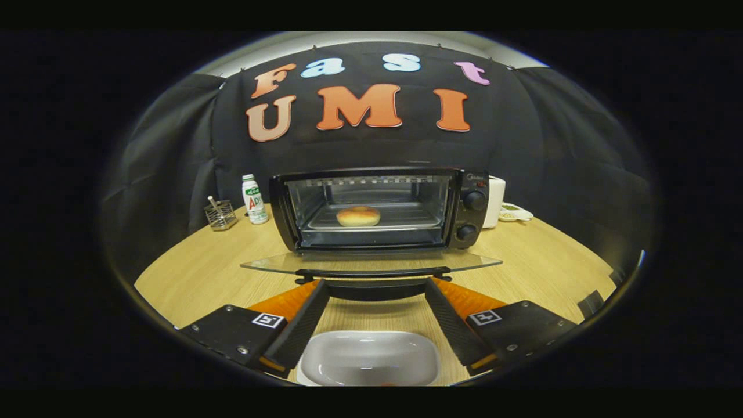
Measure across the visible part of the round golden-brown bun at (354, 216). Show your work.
Physical span: about 7.8 cm
Edges: (336, 217), (379, 215)
Apparent span = sqrt((379 - 336)^2 + (217 - 215)^2) = 43 px
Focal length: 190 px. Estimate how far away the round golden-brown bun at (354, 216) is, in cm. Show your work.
Distance = focal length * physical span / apparent span = 190 * 7.8 / 43 = 34.5 cm
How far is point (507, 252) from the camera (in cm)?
33.7
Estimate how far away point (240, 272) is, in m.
0.288
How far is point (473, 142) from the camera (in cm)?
72.1
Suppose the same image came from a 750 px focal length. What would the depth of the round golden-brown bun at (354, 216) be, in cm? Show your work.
Distance = focal length * physical span / apparent span = 750 * 7.8 / 43 = 136.0 cm
